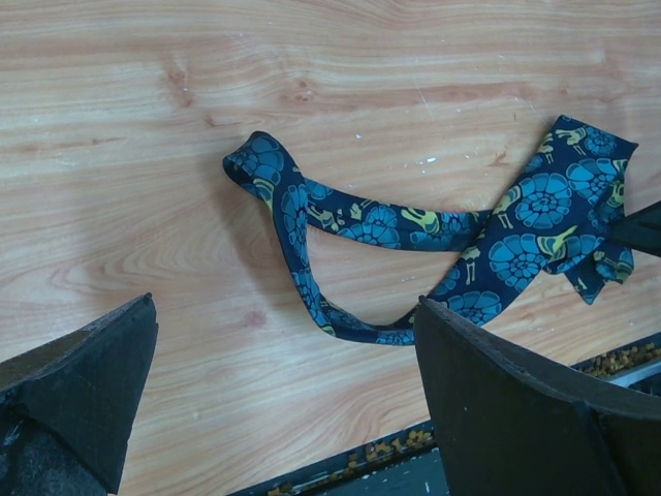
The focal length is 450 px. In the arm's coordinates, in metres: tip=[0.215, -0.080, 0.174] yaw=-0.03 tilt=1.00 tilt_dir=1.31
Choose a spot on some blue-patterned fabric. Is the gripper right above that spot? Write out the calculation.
Blue-patterned fabric: pixel (543, 229)
Where the gripper would land: (204, 292)
Offset right in the picture ≈ 0.273 m
Offset up in the picture ≈ 0.052 m
Picture right, in the arm's axes = (cos(yaw), sin(yaw)) = (cos(-0.03), sin(-0.03)) = (1.000, -0.030)
Picture up, in the arm's axes = (-sin(yaw), cos(yaw)) = (0.030, 1.000)
Move = offset right × picture right + offset up × picture up = 0.273 × (1.000, -0.030) + 0.052 × (0.030, 1.000) = (0.275, 0.044) m
Goal = tip + move = (0.215, -0.080) + (0.275, 0.044) = (0.490, -0.036) m
Length of the move = √(0.275² + 0.044²) = 0.278 m
Lined up (within 0.02 m)? 0.278 ≥ 0.02, so no
